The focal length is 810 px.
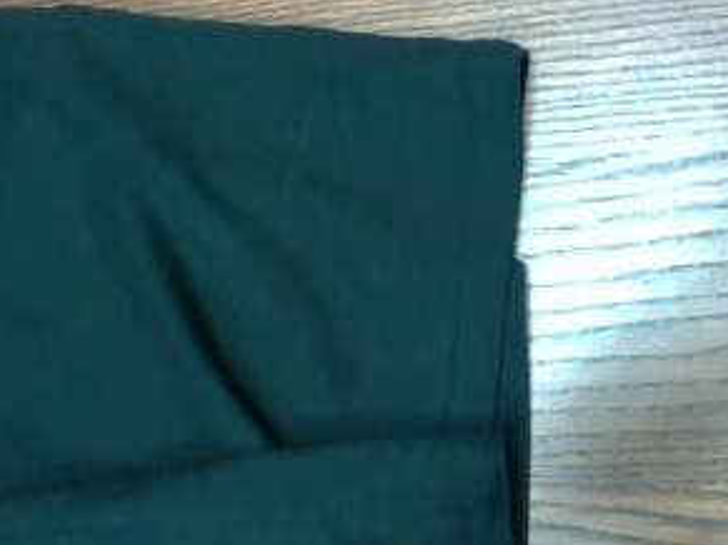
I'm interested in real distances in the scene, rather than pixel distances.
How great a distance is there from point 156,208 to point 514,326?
0.504ft

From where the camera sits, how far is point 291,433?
318mm

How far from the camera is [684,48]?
284 millimetres

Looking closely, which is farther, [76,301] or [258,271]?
[76,301]

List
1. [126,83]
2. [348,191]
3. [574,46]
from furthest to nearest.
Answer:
[126,83] → [348,191] → [574,46]

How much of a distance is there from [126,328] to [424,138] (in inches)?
5.70

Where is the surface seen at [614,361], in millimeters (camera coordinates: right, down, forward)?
(90, 32, 285)

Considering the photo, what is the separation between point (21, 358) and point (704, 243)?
280 mm

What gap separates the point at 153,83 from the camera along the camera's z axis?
1.132 ft

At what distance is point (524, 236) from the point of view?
297 mm

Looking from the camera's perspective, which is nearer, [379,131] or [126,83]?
[379,131]

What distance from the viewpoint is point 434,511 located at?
297 mm

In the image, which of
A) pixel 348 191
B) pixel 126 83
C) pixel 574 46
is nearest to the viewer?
pixel 574 46

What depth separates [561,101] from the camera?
0.972 ft

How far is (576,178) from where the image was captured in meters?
0.293

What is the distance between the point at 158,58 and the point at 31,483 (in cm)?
18.6

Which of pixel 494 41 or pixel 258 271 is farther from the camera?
pixel 258 271

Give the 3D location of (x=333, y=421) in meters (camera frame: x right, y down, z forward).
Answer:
(-0.011, 0.058, 0.313)

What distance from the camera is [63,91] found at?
14.06 inches

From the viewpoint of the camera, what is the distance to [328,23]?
0.326 metres

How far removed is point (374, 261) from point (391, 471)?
0.080 metres

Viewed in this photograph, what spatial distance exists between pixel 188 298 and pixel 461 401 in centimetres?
11.8

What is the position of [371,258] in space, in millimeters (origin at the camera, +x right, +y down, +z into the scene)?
(4, -5, 313)
